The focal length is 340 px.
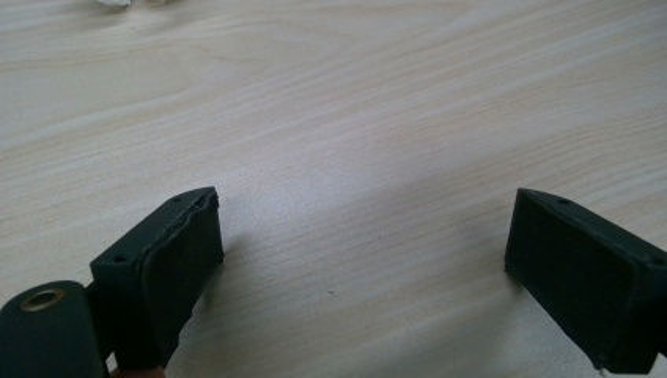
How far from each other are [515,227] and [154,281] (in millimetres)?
83

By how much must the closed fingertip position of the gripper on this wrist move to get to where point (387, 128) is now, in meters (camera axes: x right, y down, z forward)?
(0.010, -0.029, 0.010)

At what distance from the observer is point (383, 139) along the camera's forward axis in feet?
0.40

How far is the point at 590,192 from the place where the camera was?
11.1cm

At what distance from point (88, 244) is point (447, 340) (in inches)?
4.31

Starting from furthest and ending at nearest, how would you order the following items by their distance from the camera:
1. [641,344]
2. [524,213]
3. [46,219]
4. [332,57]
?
[332,57] → [46,219] → [524,213] → [641,344]

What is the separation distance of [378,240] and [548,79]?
0.317 feet

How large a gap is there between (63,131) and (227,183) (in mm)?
67

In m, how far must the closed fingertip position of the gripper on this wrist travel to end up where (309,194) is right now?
0.02

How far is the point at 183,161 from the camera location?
0.386 feet

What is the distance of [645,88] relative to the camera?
0.13 m

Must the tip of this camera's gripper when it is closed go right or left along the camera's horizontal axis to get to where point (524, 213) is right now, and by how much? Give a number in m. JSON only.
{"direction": "right", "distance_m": 0.037}

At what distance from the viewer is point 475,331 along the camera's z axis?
0.09 metres

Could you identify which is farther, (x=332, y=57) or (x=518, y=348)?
(x=332, y=57)

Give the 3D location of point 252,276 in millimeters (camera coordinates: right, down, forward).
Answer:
(-24, 25, 100)

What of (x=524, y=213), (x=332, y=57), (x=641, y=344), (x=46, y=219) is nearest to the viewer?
(x=641, y=344)

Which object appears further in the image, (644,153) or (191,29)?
(191,29)

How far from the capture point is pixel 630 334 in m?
0.06

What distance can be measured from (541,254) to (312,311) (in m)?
0.06

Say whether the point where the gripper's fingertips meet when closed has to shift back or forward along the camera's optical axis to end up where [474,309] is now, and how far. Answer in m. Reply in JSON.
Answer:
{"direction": "back", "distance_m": 0.018}

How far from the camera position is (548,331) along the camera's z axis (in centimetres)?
9.3

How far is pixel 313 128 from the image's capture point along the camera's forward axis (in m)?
0.12

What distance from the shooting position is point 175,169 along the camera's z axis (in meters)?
0.12

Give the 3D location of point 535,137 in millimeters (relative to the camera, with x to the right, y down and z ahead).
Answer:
(72, -18, 121)

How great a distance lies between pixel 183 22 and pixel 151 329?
0.14 metres

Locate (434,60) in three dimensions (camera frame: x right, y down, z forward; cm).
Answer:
(4.1, -5.2, 13.8)

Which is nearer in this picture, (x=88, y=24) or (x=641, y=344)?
(x=641, y=344)
